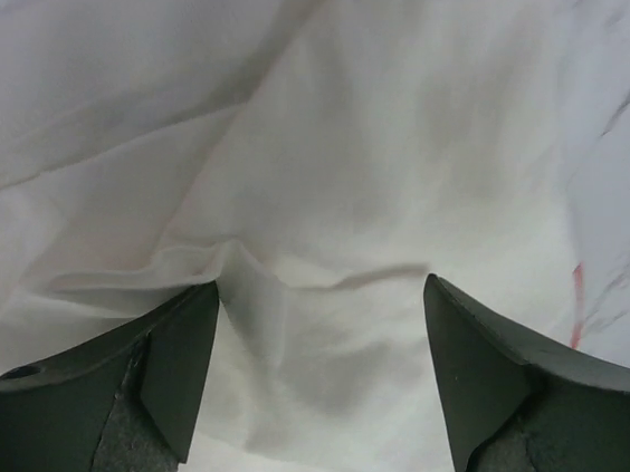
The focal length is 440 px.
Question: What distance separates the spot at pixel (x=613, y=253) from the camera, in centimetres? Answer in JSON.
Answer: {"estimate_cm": 24.7}

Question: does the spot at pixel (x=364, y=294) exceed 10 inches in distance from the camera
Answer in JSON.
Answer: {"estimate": false}

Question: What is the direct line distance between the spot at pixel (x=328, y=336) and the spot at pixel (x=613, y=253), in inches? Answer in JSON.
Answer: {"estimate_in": 7.2}

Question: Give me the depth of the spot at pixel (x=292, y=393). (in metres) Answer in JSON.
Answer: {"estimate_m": 0.184}

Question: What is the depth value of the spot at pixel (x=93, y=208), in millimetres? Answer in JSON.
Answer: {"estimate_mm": 128}

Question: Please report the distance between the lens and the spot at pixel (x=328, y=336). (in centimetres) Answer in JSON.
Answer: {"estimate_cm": 18.0}

